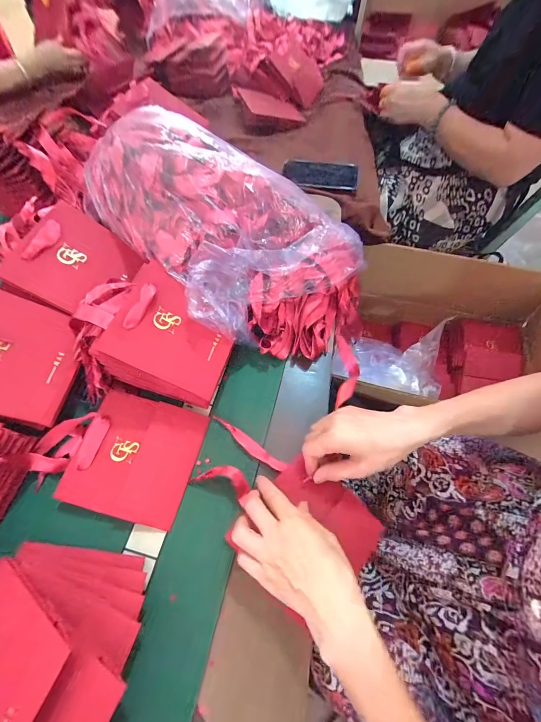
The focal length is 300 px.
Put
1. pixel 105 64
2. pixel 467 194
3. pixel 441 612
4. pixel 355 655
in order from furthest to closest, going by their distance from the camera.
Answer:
pixel 105 64 → pixel 467 194 → pixel 441 612 → pixel 355 655

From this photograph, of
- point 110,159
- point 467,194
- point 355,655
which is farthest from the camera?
point 467,194

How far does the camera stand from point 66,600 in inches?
11.27

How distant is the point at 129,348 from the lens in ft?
1.17

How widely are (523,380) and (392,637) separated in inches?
13.73

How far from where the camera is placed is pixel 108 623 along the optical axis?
0.916ft

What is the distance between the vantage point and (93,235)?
438mm

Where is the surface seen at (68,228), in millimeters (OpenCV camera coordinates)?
(-280, -183, 419)

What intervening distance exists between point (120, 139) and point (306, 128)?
0.54 m

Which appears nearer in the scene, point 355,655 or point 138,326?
point 355,655

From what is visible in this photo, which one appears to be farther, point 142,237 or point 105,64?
point 105,64

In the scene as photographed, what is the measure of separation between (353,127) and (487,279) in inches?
19.88

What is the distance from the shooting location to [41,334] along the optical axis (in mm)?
382

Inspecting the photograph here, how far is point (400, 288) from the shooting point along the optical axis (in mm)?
786

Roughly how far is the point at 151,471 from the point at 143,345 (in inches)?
6.12

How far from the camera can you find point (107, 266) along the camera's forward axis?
440 millimetres

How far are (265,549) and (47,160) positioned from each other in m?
0.65

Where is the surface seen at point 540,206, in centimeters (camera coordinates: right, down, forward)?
(66.0, -37.6, 74.1)

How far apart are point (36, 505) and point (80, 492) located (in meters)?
0.08

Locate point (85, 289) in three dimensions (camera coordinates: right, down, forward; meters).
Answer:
(-0.253, -0.098, 0.414)

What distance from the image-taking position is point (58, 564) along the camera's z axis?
12.43 inches

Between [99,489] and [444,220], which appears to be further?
[444,220]

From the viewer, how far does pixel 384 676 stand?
0.23 meters
